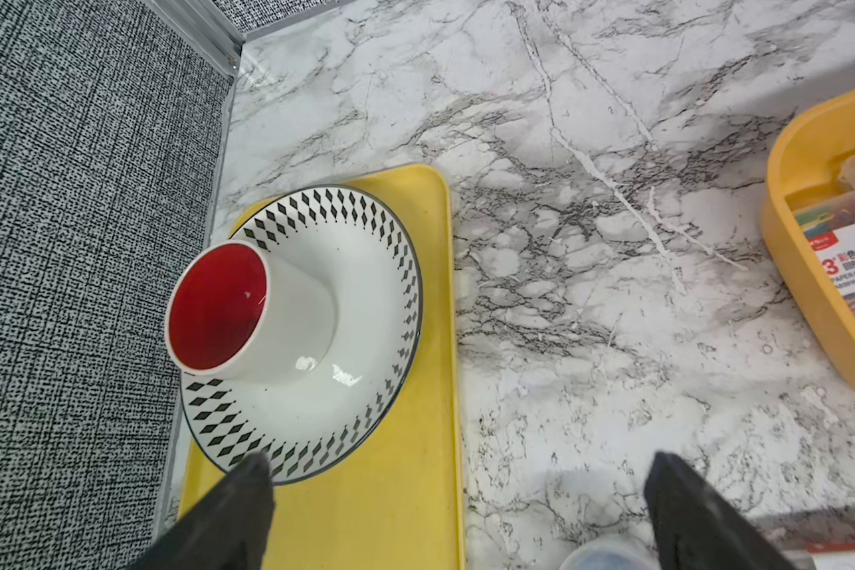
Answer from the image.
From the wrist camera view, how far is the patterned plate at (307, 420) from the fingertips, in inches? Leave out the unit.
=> 10.1
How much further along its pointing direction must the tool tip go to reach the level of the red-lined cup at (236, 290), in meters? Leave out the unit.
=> 0.204
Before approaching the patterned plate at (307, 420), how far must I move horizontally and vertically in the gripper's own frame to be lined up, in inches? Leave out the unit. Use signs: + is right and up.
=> (-4.0, -6.8)
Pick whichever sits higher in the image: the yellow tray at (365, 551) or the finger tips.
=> the finger tips
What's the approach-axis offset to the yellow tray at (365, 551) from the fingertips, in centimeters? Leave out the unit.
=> 10.1
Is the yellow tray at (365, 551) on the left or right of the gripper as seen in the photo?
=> left
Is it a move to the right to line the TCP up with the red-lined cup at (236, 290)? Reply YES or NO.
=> NO
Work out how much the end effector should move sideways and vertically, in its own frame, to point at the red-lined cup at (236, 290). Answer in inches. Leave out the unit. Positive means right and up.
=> (-6.1, -3.9)
